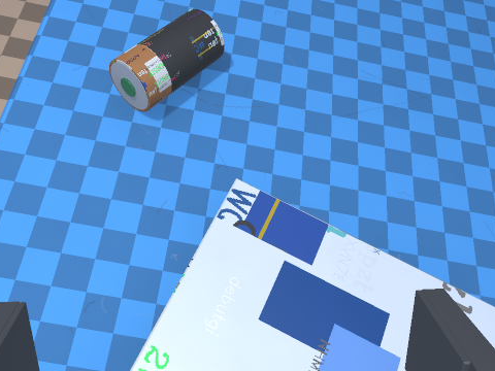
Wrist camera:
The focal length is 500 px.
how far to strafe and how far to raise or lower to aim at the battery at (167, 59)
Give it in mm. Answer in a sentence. To point right at the battery at (167, 59), I need to shift 26 mm left and 39 mm up.
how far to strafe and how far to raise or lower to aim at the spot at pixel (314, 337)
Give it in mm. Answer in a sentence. To point right at the spot at pixel (314, 337), I need to shift 42 mm right and 67 mm down.
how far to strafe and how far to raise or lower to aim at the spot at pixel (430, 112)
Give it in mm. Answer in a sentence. To point right at the spot at pixel (430, 112), I need to shift 138 mm right and 0 mm up.
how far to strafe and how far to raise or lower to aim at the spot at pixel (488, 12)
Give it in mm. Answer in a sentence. To point right at the spot at pixel (488, 12), I need to shift 206 mm right and 57 mm up.
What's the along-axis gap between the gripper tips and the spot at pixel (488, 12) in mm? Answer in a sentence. Measured along the approach axis, the fingertips are short of the spot at pixel (488, 12) by 299 mm.
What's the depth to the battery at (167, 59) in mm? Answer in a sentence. The camera depth at the battery at (167, 59) is 271 mm.
